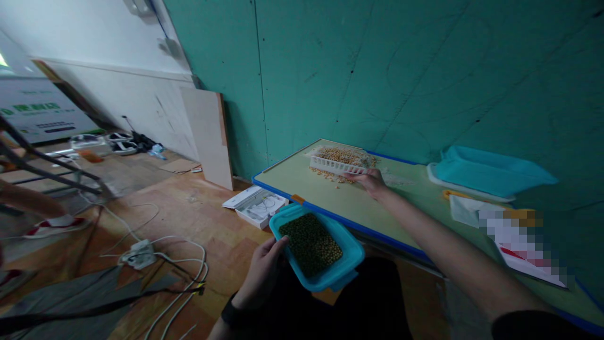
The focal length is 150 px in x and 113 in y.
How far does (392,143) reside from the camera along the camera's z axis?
582 mm

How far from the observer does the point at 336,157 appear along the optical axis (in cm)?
53.7

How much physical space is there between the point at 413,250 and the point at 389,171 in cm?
31.3

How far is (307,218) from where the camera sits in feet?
1.421

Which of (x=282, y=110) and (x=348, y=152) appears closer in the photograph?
(x=348, y=152)

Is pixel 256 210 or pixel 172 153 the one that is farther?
pixel 172 153

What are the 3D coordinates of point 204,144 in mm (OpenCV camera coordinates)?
(-735, -236, 1099)

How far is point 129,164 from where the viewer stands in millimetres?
1637

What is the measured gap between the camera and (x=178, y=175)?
144.8cm

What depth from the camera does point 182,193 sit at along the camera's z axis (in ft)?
4.130

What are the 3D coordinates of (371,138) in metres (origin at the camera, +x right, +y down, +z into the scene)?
(0.283, -0.166, 0.609)

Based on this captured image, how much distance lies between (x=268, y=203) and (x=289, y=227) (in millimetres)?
755

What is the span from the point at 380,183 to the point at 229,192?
51.41 inches

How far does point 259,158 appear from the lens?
3.570 feet

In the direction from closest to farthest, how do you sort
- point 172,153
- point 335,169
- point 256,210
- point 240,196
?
1. point 335,169
2. point 256,210
3. point 240,196
4. point 172,153

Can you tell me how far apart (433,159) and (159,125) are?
2.287 meters

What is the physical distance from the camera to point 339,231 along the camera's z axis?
350 mm

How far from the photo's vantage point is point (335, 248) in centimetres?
38.1

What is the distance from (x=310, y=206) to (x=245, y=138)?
875 mm

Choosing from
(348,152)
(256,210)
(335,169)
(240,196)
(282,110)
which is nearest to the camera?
(335,169)

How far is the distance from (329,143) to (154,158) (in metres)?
2.204

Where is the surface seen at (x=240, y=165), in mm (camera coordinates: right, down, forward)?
(-564, -40, 1322)

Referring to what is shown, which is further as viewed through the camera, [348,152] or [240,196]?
[240,196]
